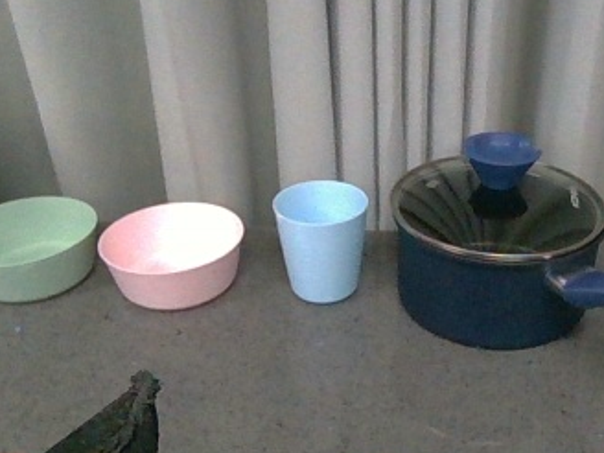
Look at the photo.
(1) Looking at this photo, what's the depth of the spot at 354,249?
Solution: 59.9 centimetres
(2) Looking at this photo, what's the depth of the spot at 304,72?
Solution: 64.0 centimetres
(3) Looking at this photo, what's the depth of the spot at 238,98?
Solution: 69.0 centimetres
(4) Looking at this photo, what's the depth of the spot at 312,312?
Solution: 60.3 centimetres
(5) Looking at this photo, what's the depth of the spot at 23,245?
Solution: 70.5 centimetres
(6) Looking at this photo, what's the depth of the spot at 229,325?
Solution: 59.5 centimetres
